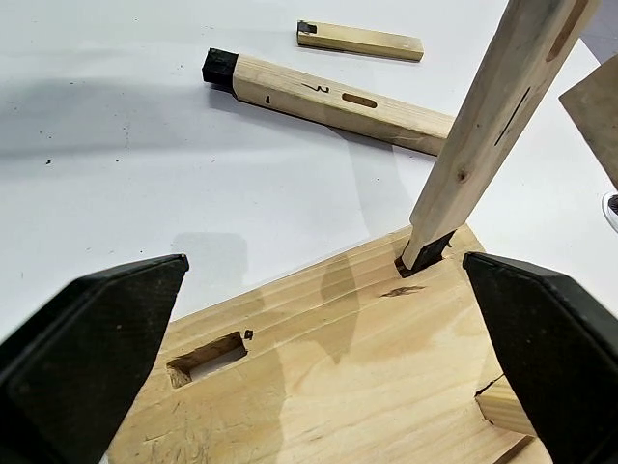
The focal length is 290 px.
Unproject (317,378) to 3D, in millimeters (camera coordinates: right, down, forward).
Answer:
(-2, 69, 152)

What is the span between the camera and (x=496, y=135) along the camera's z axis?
11.8 cm

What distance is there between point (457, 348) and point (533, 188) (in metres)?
0.193

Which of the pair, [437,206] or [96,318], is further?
[437,206]

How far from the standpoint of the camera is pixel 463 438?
5.98 inches

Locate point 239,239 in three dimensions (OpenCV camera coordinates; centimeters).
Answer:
(-5.6, -0.5, 20.5)

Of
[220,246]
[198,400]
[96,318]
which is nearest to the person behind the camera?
[96,318]

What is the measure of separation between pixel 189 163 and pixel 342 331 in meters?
0.167

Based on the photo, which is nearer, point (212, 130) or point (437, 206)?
point (437, 206)

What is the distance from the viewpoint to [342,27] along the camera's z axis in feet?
0.994

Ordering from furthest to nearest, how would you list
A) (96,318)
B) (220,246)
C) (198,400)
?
(220,246)
(198,400)
(96,318)

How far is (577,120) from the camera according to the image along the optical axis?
0.336 feet

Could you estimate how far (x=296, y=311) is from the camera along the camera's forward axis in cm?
16.6

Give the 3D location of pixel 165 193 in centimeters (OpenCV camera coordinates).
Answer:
(-11.1, -3.7, 20.9)

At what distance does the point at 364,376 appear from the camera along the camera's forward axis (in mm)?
157

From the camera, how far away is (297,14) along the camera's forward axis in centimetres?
32.2

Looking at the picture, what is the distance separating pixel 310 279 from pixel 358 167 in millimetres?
118

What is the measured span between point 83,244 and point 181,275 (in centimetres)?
14.3

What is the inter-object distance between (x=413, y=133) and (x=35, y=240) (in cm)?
28.1

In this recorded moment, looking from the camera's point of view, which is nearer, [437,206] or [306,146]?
[437,206]

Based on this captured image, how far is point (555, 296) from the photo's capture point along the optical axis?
62 millimetres

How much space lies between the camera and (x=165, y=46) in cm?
26.8

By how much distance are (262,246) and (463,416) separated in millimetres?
155
